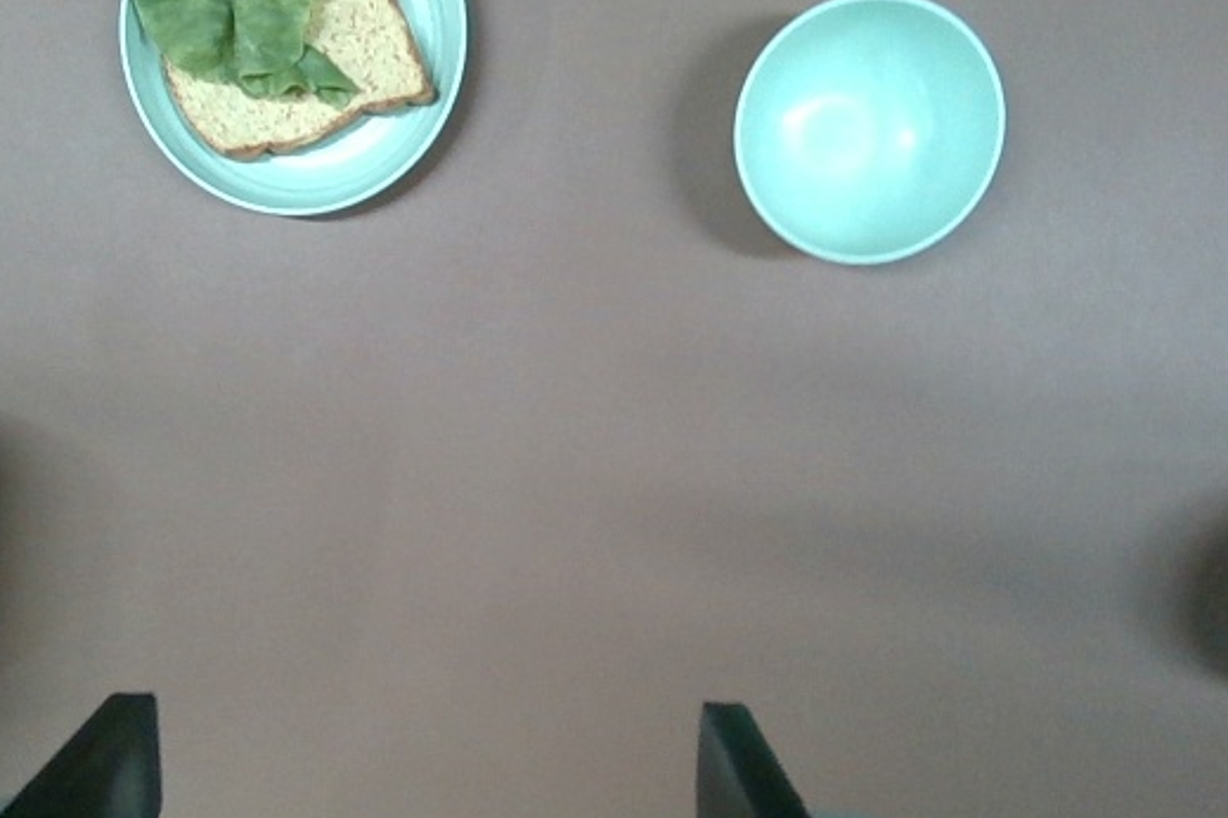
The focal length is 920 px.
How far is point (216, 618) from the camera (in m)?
0.591
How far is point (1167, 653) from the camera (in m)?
0.552
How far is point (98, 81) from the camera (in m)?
0.545
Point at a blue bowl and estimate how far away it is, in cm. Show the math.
Position in the image: (871, 109)
Endpoints: (777, 36), (961, 219)
Apparent span = √((961 − 777)² + (219 − 36)²) = 260 px
Real span ≈ 13.5 cm
Depth = focal length × real span ÷ apparent span = 920 × 13.5 ÷ 260 = 47.8 cm
